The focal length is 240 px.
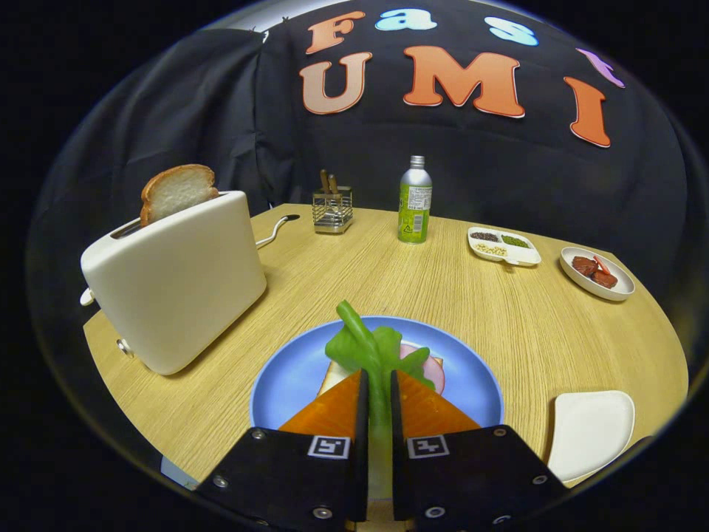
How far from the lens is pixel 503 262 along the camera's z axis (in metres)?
0.43

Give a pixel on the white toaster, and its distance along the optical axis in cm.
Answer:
[178, 284], 18.9 cm

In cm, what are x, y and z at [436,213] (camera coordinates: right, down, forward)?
(27.4, -20.5, 76.8)

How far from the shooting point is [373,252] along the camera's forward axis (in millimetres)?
477

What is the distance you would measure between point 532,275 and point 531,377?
0.28 metres

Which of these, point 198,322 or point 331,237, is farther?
point 331,237

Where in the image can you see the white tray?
(591, 432)

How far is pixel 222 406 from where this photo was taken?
0.17 meters

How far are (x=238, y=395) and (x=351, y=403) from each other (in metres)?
0.16

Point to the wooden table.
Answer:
(418, 284)

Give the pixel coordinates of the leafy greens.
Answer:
[374,347]

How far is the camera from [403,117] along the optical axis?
24.82 inches

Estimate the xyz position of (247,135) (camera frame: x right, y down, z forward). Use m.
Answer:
(-0.492, -0.660, 0.844)

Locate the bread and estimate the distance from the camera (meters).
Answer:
(333, 375), 0.183 meters

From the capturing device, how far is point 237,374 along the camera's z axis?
211 millimetres

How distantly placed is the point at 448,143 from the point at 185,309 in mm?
787

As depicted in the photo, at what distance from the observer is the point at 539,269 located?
397mm

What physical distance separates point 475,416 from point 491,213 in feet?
2.34

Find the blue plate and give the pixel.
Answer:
(285, 377)

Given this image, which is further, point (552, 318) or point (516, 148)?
point (516, 148)

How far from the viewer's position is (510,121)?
0.47 metres

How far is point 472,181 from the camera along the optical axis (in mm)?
649

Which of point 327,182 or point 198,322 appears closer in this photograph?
point 198,322
